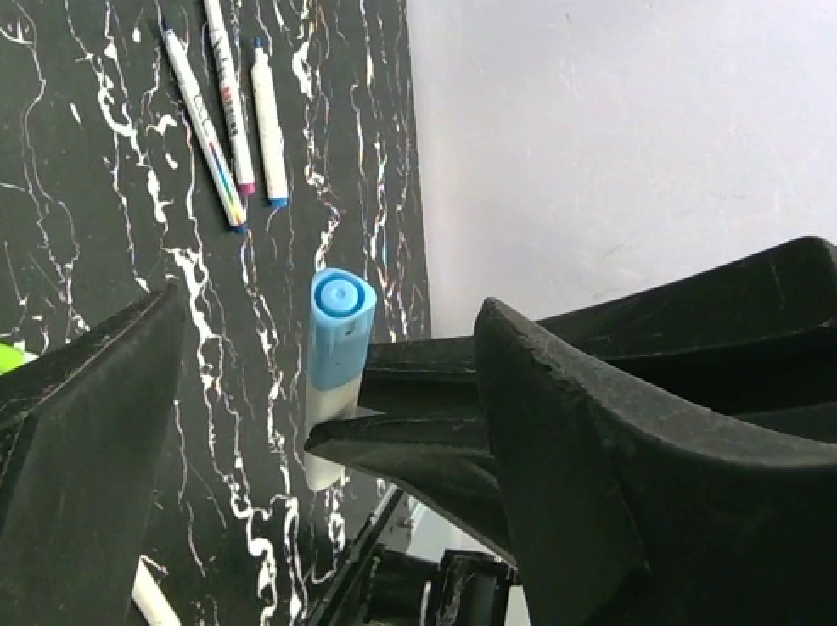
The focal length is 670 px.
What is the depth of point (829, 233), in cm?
62.4
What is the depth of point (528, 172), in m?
0.720
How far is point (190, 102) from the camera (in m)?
0.367
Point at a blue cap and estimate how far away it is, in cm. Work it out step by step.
Pixel: (342, 299)
Edge pixels: (311, 328), (370, 331)
Size in pixels = sqrt((370 - 311)^2 + (331 - 328)^2) = 59 px
True size: about 1.1 cm
Distance from the camera = focal length * true size / size in pixels = 670 * 1.1 / 59 = 12.5 cm
